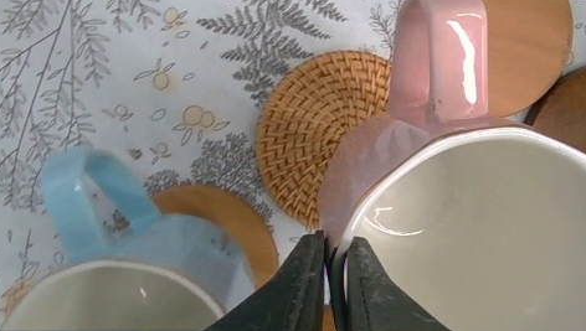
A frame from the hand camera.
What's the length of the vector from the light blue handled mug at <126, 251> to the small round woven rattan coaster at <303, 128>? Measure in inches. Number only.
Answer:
5.0
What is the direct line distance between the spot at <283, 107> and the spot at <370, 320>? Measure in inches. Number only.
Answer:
8.1
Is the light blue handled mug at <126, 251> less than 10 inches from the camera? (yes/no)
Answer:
yes
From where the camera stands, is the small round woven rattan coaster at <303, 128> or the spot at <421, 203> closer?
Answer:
spot at <421, 203>
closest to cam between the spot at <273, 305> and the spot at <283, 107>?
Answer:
spot at <273, 305>
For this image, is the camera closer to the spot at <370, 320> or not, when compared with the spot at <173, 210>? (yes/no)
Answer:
yes
